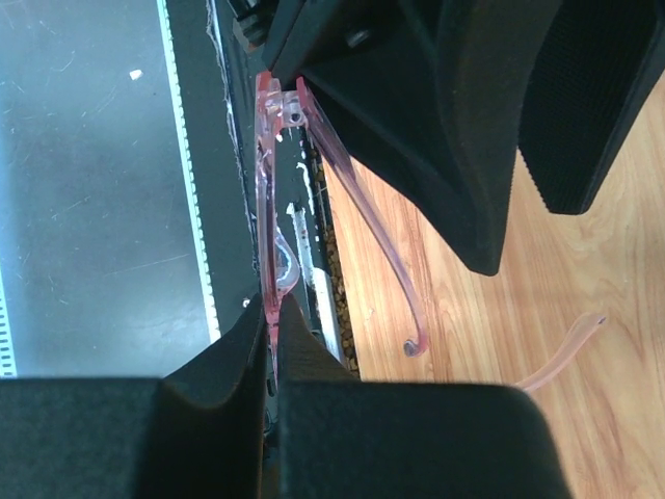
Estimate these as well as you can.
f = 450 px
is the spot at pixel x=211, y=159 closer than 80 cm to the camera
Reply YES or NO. YES
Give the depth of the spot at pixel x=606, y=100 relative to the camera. Roughly 10.6 cm.
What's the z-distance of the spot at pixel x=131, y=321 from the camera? That's 45.8 cm.
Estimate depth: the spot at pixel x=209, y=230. The spot at pixel x=209, y=230 sits about 41.1 cm away.
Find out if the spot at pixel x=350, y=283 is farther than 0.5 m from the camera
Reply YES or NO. NO
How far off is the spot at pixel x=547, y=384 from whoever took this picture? The camera is 31.4 cm from the spot at pixel x=547, y=384.
